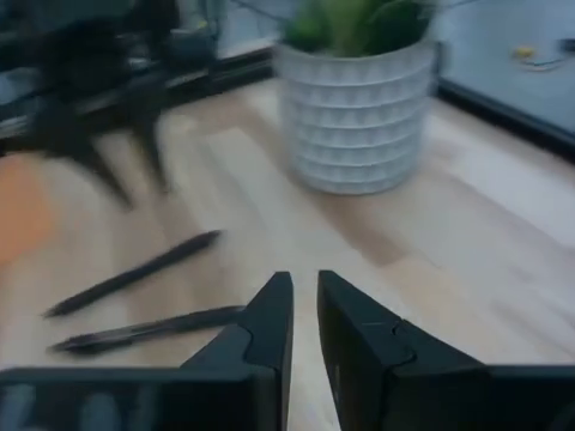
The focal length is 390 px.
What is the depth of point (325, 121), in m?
0.31
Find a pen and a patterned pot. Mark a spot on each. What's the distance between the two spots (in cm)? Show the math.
Pen: pixel (192, 246), depth ≈ 32.3 cm
Patterned pot: pixel (352, 99), depth ≈ 29.2 cm
Difference in the image plane ≈ 16.9 cm
Depth difference = 32.3 − 29.2 = 3.1 cm
Total distance = √(difference in the image plane² + depth difference²) = √(16.9² + 3.1²) = 17.2 cm
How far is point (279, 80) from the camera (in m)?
0.33
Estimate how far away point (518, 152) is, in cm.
37.7
